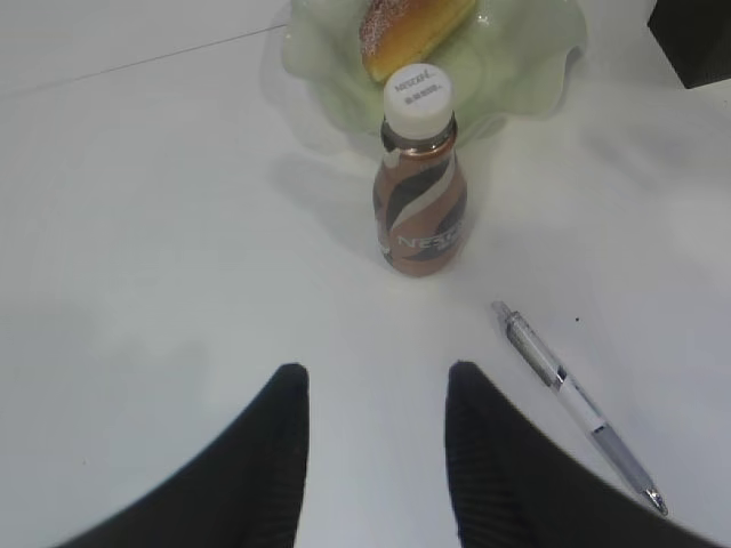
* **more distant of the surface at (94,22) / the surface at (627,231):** The surface at (94,22).
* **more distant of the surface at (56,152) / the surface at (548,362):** The surface at (56,152).
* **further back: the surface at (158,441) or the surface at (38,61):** The surface at (38,61).
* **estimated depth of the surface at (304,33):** 435 mm.
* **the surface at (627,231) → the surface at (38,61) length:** 513 mm.
